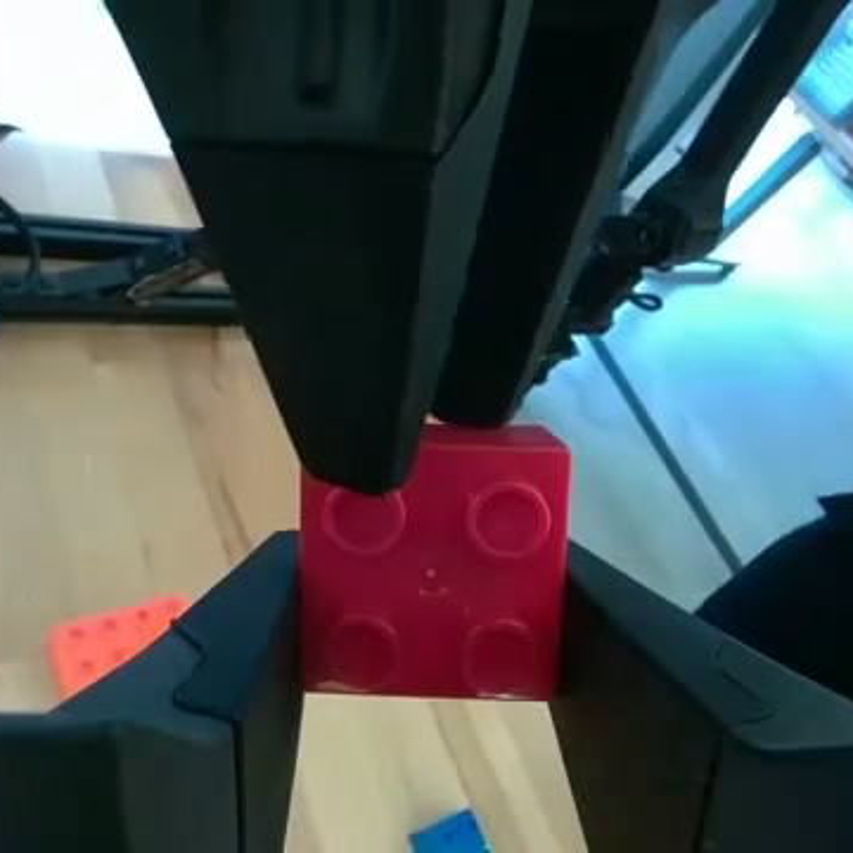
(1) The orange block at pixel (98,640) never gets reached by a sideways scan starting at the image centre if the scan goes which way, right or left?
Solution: right
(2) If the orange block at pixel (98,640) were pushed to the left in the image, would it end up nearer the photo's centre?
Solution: no
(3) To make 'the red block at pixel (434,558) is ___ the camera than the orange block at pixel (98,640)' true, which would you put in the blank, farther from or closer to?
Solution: closer to
